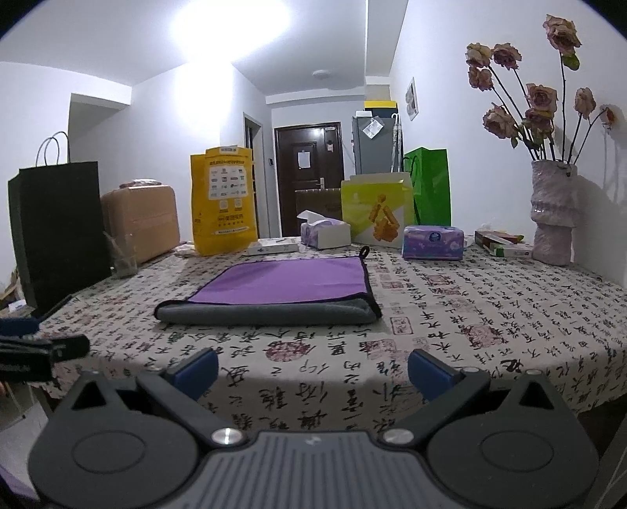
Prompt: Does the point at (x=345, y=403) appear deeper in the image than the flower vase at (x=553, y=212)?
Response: No

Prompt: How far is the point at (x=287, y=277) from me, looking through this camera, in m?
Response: 0.517 metres

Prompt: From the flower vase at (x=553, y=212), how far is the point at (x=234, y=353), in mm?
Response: 674 millimetres

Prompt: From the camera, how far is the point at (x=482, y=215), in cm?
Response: 113.9 centimetres

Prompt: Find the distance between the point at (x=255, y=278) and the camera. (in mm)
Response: 522 millimetres

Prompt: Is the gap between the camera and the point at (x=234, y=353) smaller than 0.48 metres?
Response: Yes

